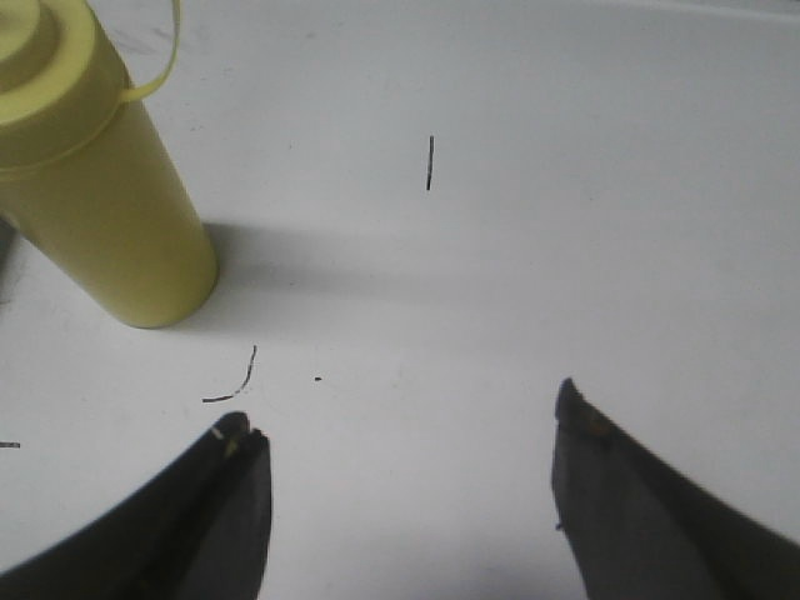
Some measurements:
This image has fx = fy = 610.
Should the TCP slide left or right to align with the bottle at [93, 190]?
Left.
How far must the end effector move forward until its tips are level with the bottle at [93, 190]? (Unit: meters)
0.107 meters.
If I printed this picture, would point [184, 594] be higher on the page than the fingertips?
No.
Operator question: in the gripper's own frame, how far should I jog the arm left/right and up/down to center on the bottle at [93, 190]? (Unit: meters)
0.105 meters to the left and 0.028 meters up.
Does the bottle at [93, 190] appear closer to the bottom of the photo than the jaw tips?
No.
